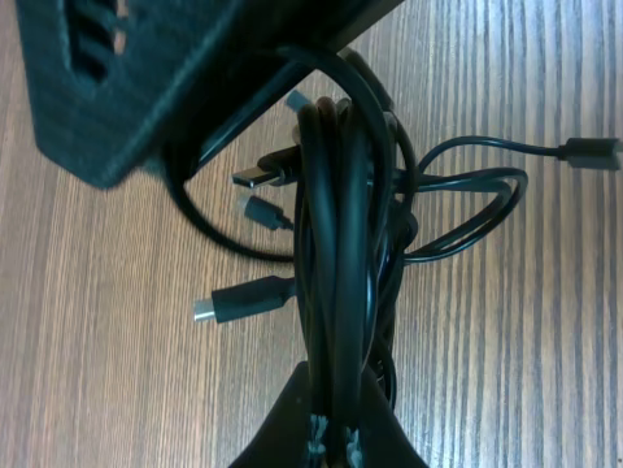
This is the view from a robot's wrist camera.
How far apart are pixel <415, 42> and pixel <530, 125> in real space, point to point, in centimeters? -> 7.9 cm
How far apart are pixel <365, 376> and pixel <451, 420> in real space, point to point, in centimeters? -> 14.7 cm
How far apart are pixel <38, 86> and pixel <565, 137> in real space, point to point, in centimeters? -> 21.6 cm
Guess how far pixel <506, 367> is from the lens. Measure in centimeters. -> 19.8 cm
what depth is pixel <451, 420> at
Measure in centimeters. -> 20.4 cm
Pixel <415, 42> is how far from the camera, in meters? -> 0.234 m
